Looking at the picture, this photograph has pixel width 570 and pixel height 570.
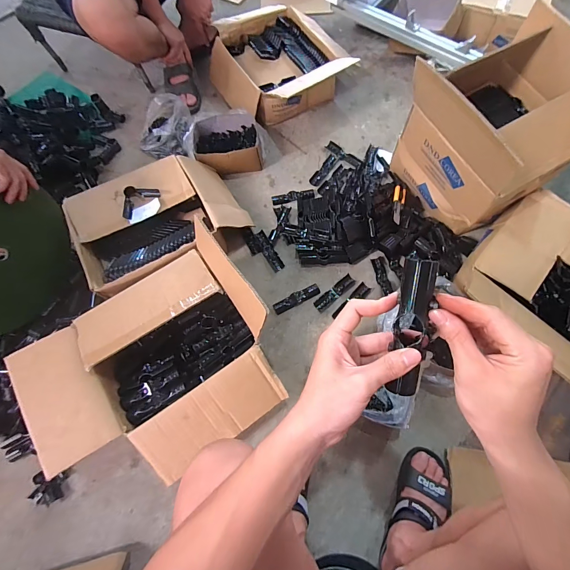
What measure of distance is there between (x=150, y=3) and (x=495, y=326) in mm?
1217

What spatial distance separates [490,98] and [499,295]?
1.812 feet

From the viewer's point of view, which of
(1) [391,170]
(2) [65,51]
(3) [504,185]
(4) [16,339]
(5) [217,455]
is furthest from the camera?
(2) [65,51]

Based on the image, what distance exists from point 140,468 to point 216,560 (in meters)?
0.561

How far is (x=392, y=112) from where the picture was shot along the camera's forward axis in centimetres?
106.7

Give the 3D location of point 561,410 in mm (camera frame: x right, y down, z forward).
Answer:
(649, 291, 716)

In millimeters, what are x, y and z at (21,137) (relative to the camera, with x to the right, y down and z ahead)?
(-741, -424, 950)

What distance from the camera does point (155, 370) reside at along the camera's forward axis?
2.416 feet

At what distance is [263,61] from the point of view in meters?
1.092

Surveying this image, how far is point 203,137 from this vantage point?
1.028m

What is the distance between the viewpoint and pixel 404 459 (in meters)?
0.716

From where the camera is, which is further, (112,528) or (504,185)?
(112,528)

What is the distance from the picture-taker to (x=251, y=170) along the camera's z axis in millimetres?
998

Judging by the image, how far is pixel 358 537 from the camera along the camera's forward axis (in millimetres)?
680

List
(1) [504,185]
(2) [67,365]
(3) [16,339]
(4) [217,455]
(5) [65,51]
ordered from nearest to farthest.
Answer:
(4) [217,455]
(1) [504,185]
(2) [67,365]
(3) [16,339]
(5) [65,51]

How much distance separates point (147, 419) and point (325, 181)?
78.3 centimetres

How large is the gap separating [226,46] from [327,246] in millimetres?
808

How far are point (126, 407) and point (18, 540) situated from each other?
359 mm

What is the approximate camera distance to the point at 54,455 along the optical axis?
24.59 inches

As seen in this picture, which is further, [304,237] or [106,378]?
[304,237]

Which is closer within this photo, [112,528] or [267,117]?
[112,528]

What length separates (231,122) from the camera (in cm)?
102.7

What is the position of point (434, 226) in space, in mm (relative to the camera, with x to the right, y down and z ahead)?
(422, -168, 870)
